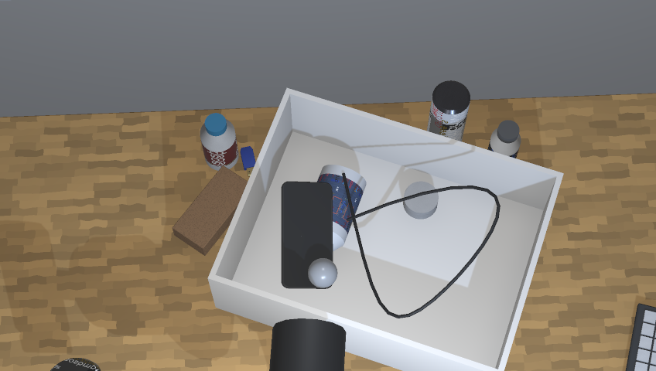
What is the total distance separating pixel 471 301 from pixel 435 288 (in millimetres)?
52

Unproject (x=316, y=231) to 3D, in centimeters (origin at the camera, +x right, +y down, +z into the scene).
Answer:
(-1.6, 6.3, 169.3)

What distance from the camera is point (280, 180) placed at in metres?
1.81

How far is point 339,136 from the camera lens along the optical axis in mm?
1801

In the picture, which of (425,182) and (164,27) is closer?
(425,182)

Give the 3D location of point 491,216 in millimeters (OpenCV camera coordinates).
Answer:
(235, 45, 1783)

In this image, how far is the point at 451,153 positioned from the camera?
5.664 ft

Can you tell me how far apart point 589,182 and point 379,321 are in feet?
1.23

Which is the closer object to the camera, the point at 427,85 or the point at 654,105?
the point at 654,105

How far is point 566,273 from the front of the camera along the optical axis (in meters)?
1.75

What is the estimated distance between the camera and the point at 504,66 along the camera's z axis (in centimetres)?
250.1

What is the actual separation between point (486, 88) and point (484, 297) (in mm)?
931

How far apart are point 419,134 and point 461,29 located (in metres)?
0.71

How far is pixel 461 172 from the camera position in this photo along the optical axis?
1.77 meters

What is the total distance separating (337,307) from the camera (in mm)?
1728

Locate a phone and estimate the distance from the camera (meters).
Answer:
(305, 230), 1.690 meters

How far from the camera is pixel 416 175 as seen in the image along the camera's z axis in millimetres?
1811

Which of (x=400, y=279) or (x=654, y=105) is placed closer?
(x=400, y=279)
